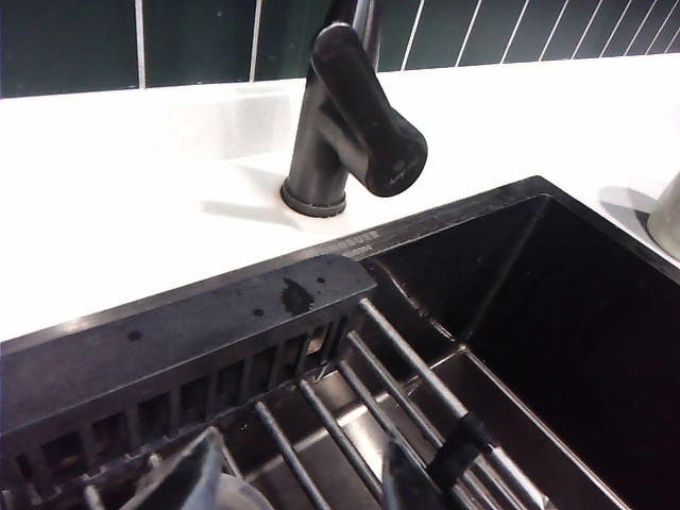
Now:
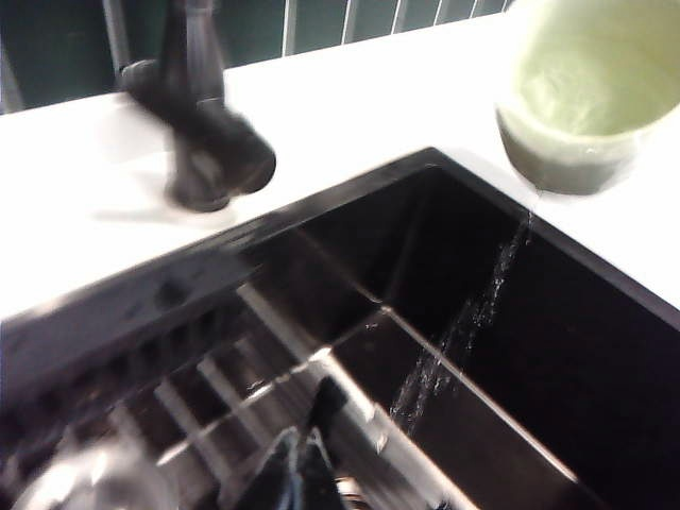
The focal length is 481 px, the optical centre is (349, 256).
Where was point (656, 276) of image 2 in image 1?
out of view
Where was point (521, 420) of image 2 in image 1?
[616, 487]
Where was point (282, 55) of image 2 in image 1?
[401, 69]
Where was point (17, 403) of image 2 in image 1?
[128, 403]
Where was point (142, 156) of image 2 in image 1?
[254, 154]
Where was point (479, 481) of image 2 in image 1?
out of view
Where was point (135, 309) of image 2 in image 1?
[261, 310]
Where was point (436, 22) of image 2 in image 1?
[541, 58]
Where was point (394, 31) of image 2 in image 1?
[504, 60]
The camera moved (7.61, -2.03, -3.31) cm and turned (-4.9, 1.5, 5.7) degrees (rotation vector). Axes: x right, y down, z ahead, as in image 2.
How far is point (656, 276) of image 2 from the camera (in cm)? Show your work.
Same point in image 1: out of view, so can't triangulate
Depth by eye ~ 41.4 cm
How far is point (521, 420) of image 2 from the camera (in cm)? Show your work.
Same point in image 1: (616, 487)
Lens distortion: small
With the camera's turn undone = (616, 487) rotated by (4.9, -1.5, -5.7) degrees = (610, 410)
Disparity in x = 610 - 521 = 89 px
Pixels from centre = 610 - 349 = 261 px
Depth = (focal length * move right - pixels from centre * move ahead) / disparity = (481 * 7.61 - 261 * (-3.31)) / 89 = (3660.41 - (-863.91)) / 89 = 4524.32 / 89 = 50.8 cm
